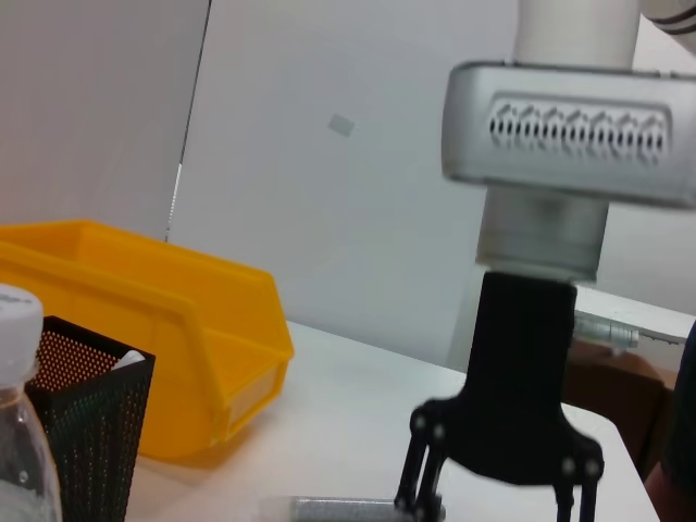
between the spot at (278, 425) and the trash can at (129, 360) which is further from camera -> The spot at (278, 425)
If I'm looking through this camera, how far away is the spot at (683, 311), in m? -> 2.510 m
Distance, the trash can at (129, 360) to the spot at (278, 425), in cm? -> 23.9 cm
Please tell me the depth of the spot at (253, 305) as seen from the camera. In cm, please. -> 54.4 cm
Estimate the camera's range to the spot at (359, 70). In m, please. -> 0.805 m
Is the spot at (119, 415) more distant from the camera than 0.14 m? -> Yep
